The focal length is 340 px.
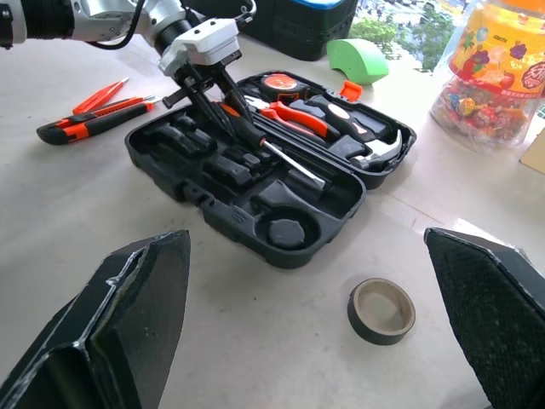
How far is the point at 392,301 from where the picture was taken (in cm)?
27.5

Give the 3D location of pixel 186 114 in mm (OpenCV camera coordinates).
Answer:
(-101, -109, 405)

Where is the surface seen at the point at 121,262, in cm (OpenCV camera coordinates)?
(-3.1, 1.2, 7.1)

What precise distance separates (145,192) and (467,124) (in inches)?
16.59

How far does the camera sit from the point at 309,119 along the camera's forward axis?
42.7 cm

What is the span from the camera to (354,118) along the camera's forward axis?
0.445 m

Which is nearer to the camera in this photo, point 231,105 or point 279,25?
point 231,105

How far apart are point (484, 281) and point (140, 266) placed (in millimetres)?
74

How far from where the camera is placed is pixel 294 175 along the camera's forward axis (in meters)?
0.354

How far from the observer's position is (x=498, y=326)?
6.8 centimetres

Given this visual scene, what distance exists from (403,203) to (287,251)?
0.524 ft

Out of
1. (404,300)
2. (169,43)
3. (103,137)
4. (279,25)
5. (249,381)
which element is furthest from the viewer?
(279,25)

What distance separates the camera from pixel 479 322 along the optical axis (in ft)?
0.243

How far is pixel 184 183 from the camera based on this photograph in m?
0.329

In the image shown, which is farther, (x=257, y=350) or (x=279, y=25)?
(x=279, y=25)

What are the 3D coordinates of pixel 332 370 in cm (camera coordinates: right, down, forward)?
(4.5, 11.8, 23.8)

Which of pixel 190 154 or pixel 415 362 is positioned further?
pixel 190 154

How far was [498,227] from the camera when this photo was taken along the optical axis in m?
0.350

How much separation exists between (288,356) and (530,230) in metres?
0.296

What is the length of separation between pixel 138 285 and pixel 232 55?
0.324 metres

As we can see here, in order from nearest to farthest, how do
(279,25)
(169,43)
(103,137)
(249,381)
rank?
(249,381)
(169,43)
(103,137)
(279,25)

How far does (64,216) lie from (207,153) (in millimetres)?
152

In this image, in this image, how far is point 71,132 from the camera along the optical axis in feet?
1.237
